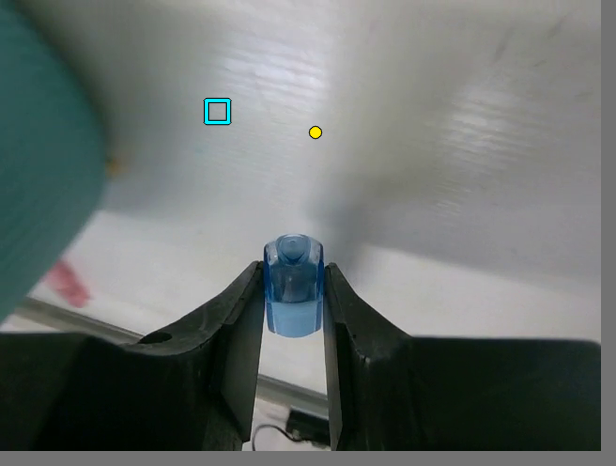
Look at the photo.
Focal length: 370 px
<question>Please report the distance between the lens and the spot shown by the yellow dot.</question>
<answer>~14.7 cm</answer>
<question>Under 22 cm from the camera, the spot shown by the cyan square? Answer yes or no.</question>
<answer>yes</answer>
